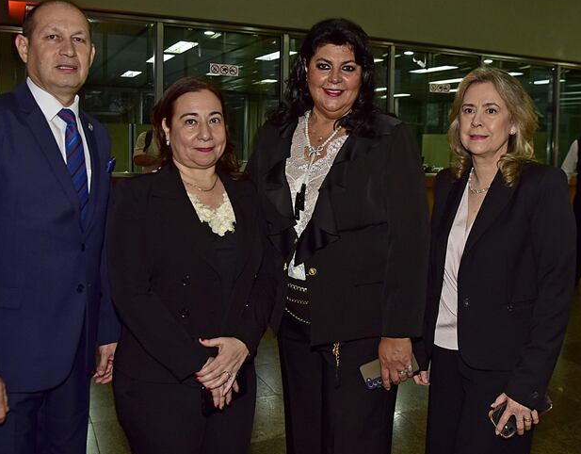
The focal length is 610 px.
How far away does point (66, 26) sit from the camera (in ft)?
6.15

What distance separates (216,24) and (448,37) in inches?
144

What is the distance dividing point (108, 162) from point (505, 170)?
52.5 inches

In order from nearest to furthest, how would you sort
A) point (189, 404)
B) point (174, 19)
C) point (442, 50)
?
point (189, 404), point (174, 19), point (442, 50)

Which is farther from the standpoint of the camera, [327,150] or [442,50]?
[442,50]

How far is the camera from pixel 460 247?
211 centimetres

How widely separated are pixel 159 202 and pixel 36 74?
561mm

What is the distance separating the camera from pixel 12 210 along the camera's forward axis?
1.74 m

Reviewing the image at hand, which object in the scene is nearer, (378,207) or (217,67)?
(378,207)

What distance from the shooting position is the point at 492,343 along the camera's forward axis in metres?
1.99

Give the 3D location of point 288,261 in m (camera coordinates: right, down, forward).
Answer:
(-0.01, 0.12, 2.12)

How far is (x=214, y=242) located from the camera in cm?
189

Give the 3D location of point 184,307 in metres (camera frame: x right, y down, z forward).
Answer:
(-0.33, 0.25, 1.85)

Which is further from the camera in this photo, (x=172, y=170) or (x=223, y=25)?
(x=223, y=25)

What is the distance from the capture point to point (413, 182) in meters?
2.03

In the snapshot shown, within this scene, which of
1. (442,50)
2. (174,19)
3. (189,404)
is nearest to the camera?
(189,404)

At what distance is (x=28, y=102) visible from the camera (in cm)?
183

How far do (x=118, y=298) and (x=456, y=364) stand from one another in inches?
45.1

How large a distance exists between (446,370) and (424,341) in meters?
0.12

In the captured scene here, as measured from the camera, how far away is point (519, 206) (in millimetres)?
1977

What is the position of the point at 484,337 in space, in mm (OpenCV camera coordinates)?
(624, 356, 1992)

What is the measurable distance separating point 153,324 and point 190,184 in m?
0.48

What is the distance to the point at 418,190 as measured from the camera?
6.66 ft
